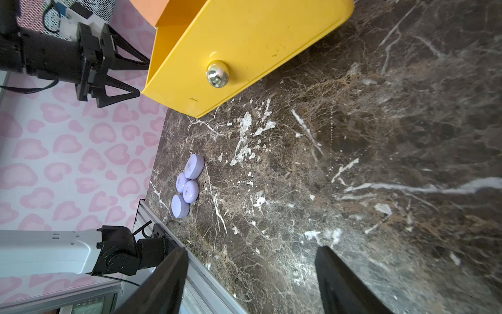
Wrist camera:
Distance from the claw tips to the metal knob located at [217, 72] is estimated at 5.6 inches.
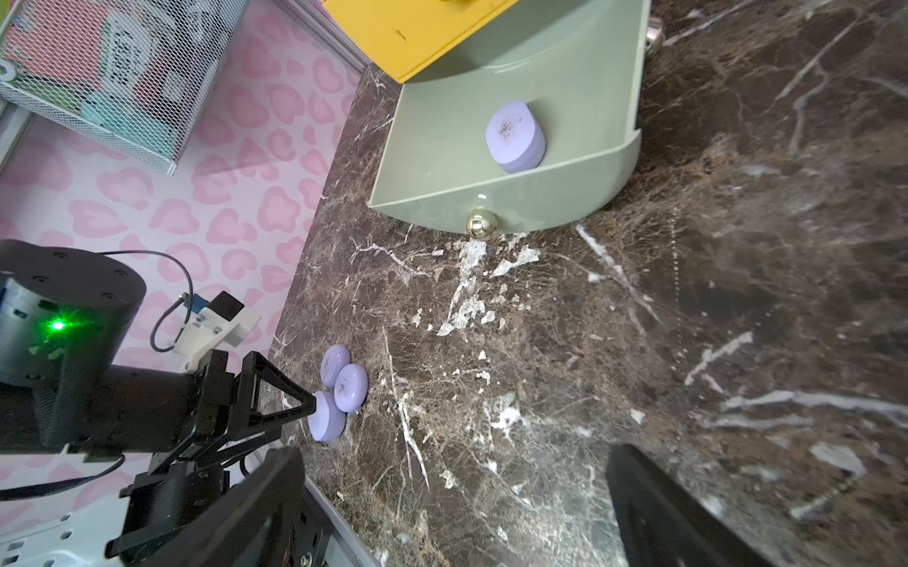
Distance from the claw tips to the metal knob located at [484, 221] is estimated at 6.4 inches.
